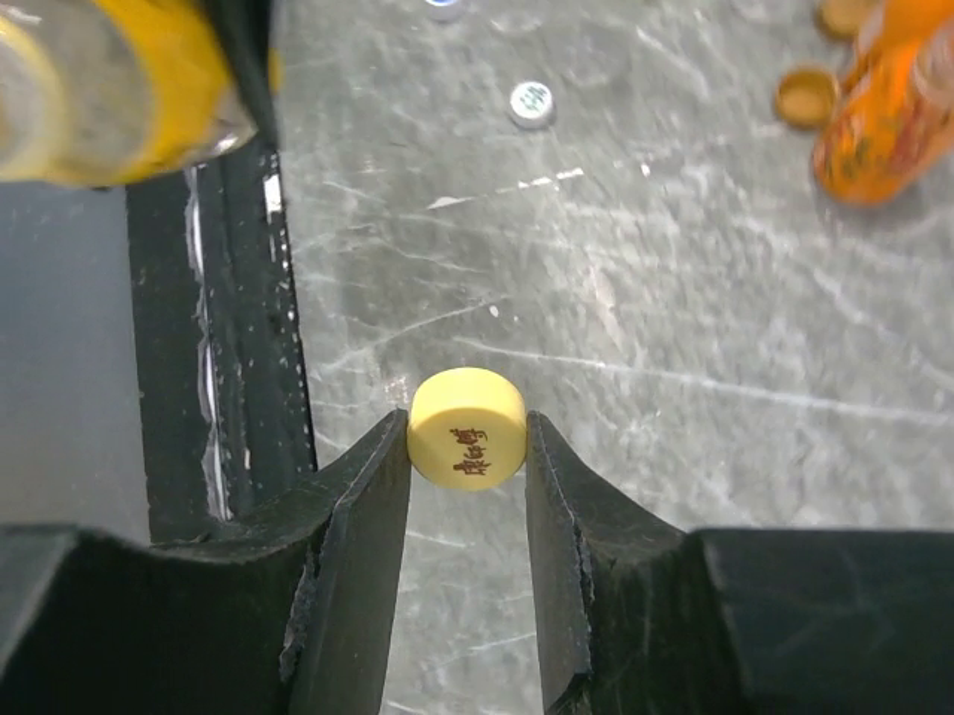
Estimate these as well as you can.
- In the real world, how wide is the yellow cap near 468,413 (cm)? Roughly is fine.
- I'd say 3 cm.
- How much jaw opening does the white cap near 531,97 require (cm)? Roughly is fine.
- I'd put it at 3 cm.
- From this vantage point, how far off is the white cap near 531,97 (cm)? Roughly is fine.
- Somewhere near 41 cm.
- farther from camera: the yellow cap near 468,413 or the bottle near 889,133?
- The bottle is deeper.
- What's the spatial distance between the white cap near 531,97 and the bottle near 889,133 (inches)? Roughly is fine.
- About 9 in.
